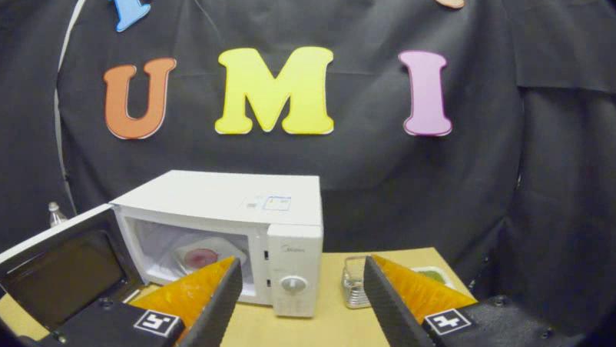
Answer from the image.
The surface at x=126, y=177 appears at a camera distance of 77.5 cm.
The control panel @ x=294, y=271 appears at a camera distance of 36.1 cm.
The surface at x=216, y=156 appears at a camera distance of 76.4 cm.
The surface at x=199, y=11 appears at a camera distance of 63.7 cm.
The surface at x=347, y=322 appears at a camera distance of 41.9 cm.
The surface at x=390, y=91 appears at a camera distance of 72.7 cm.
